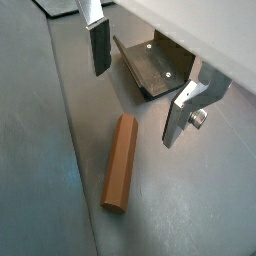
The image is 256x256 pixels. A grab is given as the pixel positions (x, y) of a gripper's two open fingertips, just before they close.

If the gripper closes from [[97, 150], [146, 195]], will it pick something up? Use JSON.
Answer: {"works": true}

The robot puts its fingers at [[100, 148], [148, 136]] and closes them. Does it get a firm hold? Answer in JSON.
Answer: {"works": true}

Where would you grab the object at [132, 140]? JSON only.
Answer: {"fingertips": [[103, 159], [140, 168]]}

